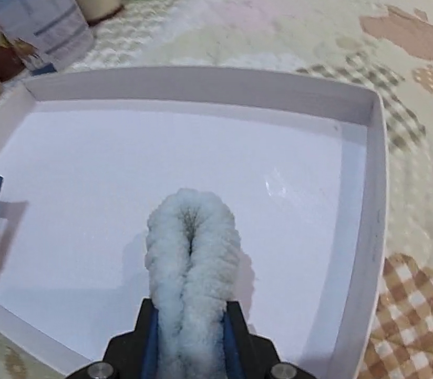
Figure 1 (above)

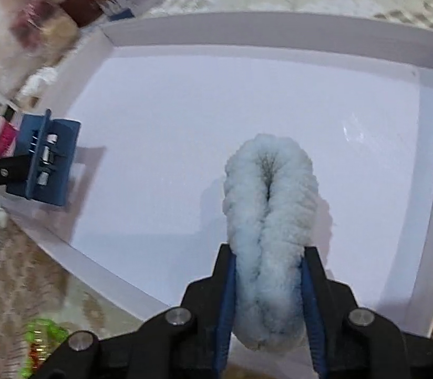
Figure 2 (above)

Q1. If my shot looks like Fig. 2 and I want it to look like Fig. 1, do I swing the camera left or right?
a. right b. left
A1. a

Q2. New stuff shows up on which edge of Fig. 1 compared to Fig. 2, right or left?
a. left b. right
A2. b

